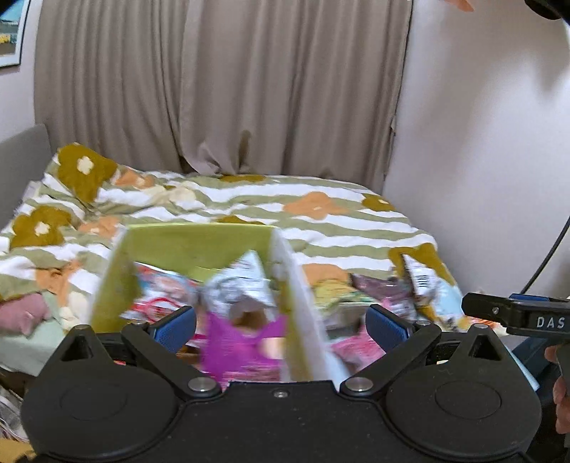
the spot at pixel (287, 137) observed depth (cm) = 143.1
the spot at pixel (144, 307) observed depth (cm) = 29.8
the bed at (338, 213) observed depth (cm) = 111.1
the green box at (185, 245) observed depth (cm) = 39.7
